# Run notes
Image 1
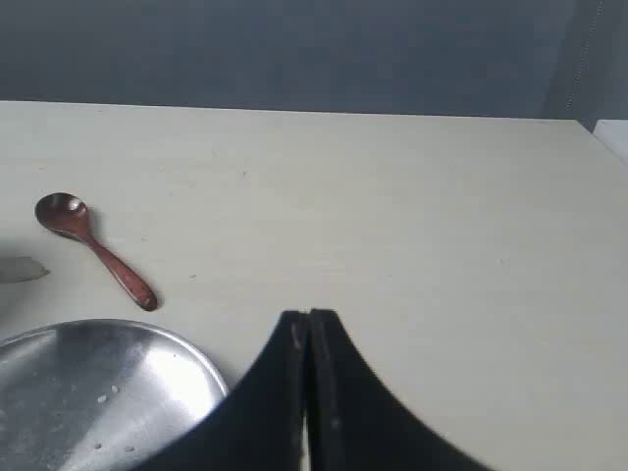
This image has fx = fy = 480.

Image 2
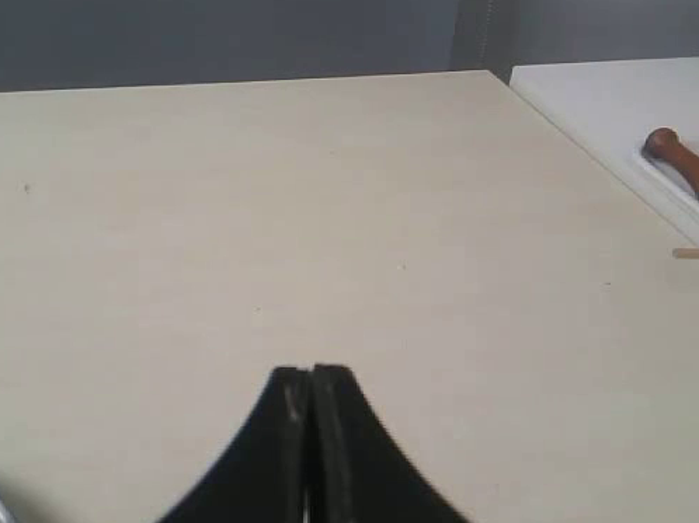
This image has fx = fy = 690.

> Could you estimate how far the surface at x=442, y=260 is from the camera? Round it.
45 centimeters from the camera.
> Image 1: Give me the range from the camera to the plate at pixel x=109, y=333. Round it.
Estimated at 32 centimeters.
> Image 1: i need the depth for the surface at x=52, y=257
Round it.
40 centimeters from the camera.
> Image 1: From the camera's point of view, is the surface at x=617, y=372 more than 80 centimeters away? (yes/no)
No
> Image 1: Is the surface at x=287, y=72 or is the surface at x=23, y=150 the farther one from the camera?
The surface at x=287, y=72 is the farther one.
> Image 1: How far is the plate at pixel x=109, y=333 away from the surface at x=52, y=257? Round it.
Roughly 12 centimeters.
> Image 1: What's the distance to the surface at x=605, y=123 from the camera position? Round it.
Maybe 64 centimeters.
